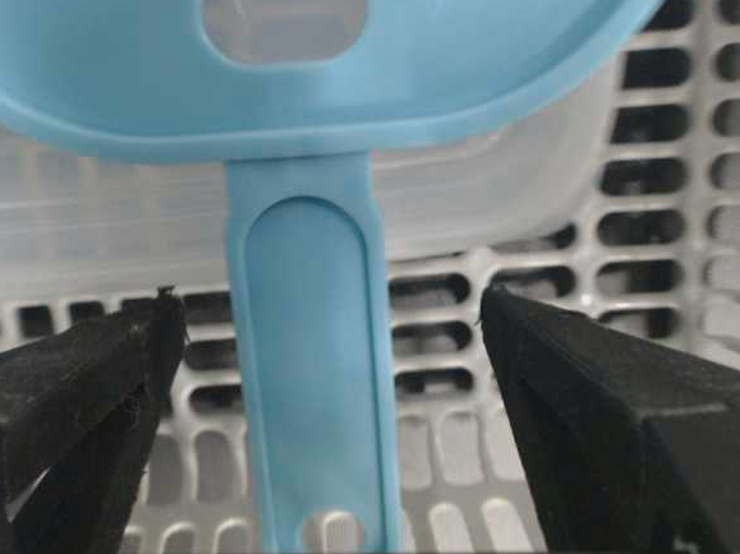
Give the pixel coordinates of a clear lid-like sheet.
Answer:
(82, 229)

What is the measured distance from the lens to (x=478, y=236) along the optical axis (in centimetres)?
13.7

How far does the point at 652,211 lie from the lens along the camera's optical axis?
0.714 feet

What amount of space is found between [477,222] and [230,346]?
4.47 inches

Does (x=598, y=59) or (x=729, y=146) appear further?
(x=729, y=146)

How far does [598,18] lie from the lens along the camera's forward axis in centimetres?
11.8

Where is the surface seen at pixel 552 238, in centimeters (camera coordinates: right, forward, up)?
(4.9, 22.0, 1.1)

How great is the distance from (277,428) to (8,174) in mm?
63

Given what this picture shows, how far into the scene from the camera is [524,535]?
0.232 m

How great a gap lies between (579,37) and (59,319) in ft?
0.527

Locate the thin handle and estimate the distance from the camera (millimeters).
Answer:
(312,393), 137 millimeters

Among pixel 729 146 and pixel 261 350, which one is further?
pixel 729 146

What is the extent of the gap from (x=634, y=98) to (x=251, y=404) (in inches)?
5.00

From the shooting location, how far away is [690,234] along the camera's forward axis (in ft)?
0.711

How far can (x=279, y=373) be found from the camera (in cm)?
13.6

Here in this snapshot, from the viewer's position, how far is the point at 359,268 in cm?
13.1

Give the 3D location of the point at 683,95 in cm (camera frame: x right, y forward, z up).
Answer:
(7.8, 20.4, 4.5)

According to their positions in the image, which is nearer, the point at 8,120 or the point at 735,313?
the point at 8,120

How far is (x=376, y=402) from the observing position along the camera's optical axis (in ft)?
0.455
